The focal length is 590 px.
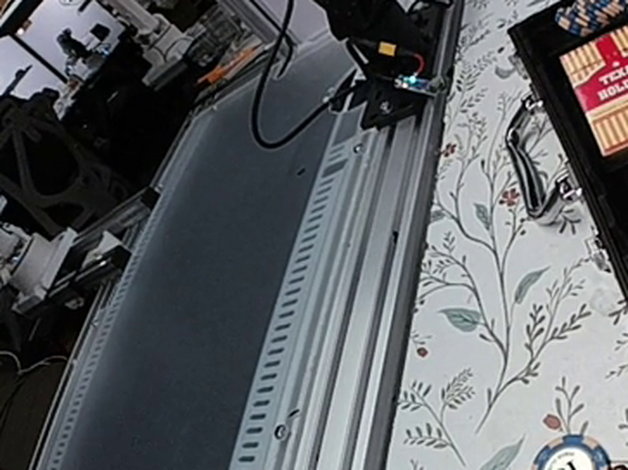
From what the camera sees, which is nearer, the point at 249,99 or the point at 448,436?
the point at 448,436

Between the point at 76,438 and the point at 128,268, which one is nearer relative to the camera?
the point at 76,438

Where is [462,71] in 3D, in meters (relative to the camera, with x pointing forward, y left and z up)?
(0.520, -0.134, 0.153)

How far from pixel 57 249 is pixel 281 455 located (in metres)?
0.794

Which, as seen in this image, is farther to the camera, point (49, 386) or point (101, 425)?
point (49, 386)

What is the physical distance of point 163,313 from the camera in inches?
25.11

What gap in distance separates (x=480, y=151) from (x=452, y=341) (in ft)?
0.531

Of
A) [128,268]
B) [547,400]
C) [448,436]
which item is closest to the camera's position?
[547,400]

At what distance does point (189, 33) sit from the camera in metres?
1.381

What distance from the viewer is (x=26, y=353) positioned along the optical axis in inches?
40.70

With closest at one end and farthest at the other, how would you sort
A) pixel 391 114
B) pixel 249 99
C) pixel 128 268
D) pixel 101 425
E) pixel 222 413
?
pixel 222 413
pixel 391 114
pixel 101 425
pixel 128 268
pixel 249 99

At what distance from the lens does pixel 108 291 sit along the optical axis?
820 millimetres

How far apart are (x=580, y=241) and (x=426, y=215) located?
0.450 feet

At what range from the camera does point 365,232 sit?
469 mm

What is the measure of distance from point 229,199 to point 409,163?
0.894 ft

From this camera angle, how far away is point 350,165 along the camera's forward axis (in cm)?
54.5

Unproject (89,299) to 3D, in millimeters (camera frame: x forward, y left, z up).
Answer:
(908, 366, -98)

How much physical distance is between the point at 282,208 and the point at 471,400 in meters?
0.325

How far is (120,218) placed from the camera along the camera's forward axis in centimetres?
92.8

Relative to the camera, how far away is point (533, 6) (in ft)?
1.678

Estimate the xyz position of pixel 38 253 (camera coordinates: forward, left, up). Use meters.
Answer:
(0.994, 0.499, -0.023)

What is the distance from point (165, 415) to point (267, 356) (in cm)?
13.4

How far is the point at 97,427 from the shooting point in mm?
600
